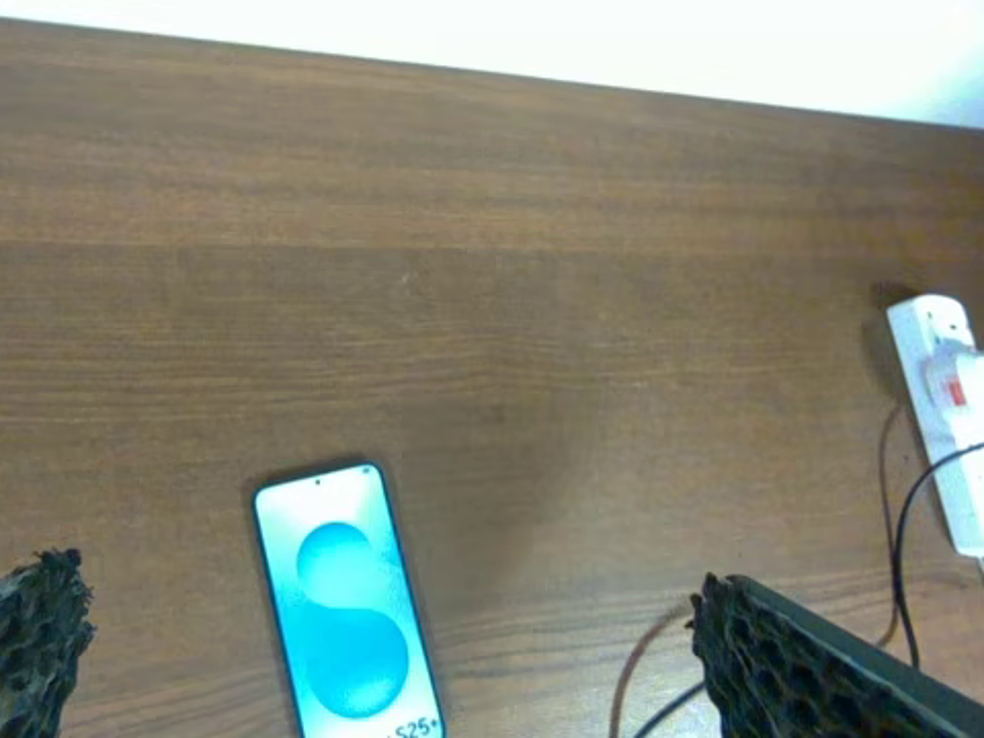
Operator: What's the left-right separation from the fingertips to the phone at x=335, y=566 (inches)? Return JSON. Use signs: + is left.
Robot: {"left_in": 1.4}
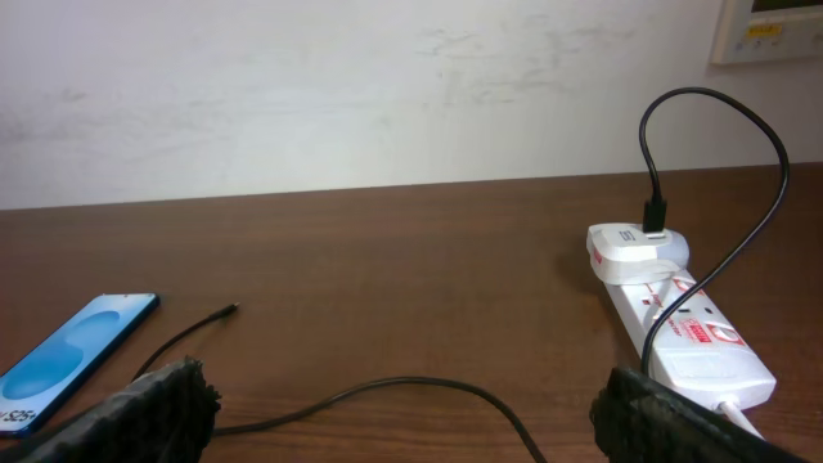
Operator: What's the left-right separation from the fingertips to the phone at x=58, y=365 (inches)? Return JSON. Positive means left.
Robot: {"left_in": 11.7}
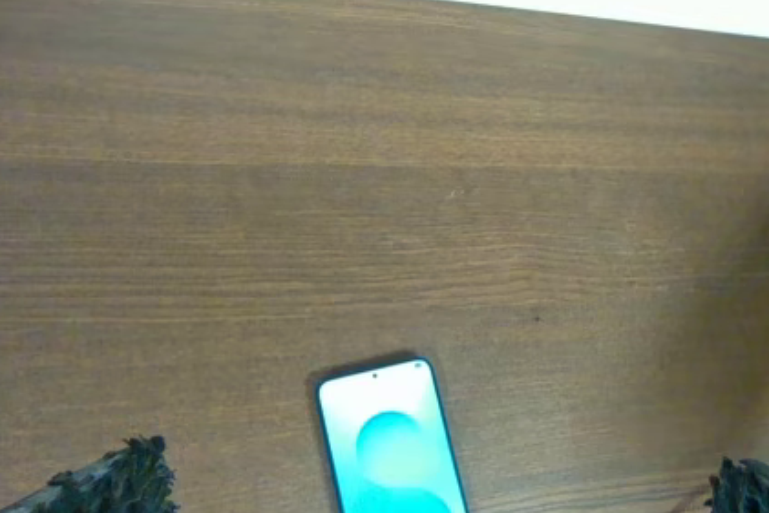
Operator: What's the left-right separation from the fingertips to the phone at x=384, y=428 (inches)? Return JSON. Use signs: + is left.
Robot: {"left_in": 1.6}
